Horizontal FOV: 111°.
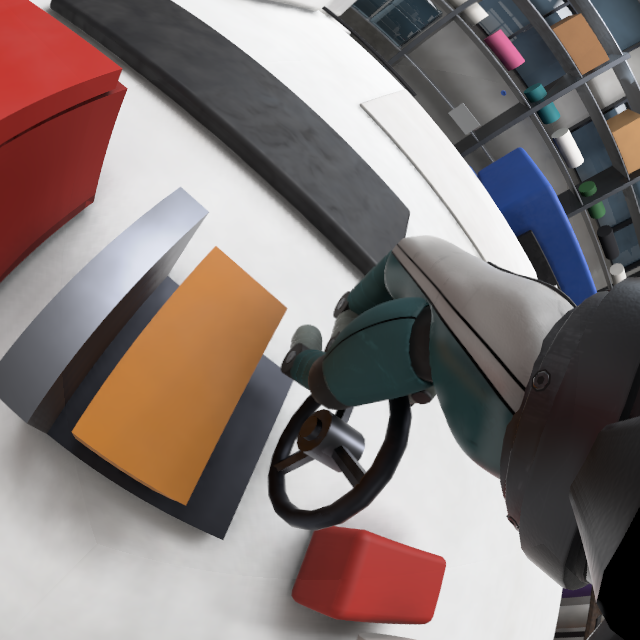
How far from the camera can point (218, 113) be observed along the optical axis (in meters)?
0.25

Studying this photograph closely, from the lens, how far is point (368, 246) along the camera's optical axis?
1.067ft

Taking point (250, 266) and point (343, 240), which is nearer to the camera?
point (250, 266)

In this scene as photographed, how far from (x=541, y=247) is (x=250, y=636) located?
2.04 m

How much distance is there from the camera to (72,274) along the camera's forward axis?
153mm

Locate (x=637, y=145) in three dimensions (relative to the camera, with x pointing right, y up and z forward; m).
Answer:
(3.173, 1.744, 1.863)

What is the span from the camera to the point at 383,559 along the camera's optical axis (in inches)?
6.35

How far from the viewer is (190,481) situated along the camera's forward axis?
96 millimetres

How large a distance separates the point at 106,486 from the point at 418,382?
0.16 metres

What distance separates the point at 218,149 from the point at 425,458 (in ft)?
1.18

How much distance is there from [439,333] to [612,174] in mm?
4300

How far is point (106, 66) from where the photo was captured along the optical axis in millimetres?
86

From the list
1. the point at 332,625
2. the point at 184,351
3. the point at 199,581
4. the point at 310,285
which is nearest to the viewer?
the point at 184,351

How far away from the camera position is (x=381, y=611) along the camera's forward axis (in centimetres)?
14.4

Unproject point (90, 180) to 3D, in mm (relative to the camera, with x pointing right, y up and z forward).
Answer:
(-129, 78, 143)

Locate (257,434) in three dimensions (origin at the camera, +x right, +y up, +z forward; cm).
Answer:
(-3.6, -6.6, 18.0)

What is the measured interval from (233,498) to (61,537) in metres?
0.10

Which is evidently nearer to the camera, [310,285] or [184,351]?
[184,351]

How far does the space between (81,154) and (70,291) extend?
84 mm

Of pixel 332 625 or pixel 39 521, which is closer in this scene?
pixel 39 521

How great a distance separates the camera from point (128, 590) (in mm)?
109

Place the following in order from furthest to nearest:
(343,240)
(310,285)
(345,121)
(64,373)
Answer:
(345,121) → (343,240) → (310,285) → (64,373)

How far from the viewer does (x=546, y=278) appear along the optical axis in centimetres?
166.3
